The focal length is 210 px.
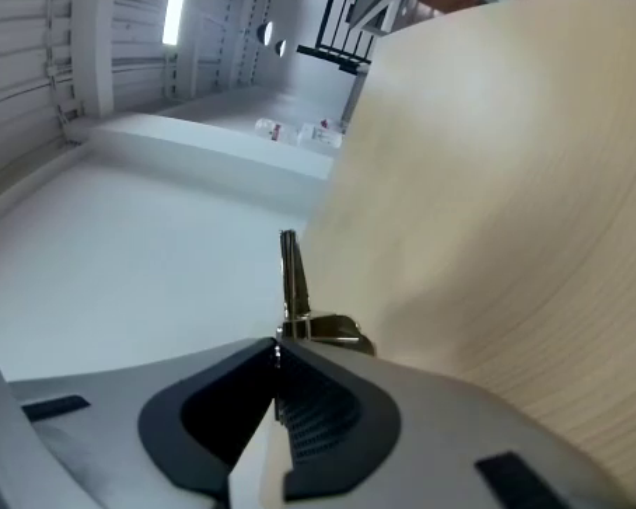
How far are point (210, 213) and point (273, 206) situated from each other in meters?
0.414

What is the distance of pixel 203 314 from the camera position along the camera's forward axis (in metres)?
0.717

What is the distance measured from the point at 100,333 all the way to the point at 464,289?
941 millimetres

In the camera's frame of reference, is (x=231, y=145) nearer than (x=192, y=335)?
No

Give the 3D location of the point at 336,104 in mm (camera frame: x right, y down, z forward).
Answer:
(671, -4152, 5169)

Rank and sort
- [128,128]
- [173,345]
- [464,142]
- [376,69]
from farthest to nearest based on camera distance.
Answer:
[128,128] > [173,345] > [376,69] > [464,142]

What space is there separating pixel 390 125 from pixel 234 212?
1.031m

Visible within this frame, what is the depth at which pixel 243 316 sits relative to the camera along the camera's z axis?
2.560 feet

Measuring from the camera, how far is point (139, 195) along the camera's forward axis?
94.4 cm

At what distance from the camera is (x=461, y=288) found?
16.2 centimetres

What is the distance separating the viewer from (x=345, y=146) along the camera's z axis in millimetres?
624

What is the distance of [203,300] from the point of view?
0.750 meters

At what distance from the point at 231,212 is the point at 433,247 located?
115.0 centimetres

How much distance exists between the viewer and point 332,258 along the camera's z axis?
49.6 centimetres

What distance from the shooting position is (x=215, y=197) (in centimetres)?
118.6

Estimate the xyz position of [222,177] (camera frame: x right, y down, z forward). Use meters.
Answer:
(-0.613, -0.497, 1.222)

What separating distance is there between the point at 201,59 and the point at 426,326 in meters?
4.449

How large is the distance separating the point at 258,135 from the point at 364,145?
160.3 cm

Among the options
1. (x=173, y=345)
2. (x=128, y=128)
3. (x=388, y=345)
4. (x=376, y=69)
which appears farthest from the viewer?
(x=128, y=128)

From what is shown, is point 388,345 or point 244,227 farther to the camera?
point 244,227

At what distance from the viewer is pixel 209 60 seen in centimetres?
262.9

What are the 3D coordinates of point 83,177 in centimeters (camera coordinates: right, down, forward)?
(-150.9, -46.8, 81.8)

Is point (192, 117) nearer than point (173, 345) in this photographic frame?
No
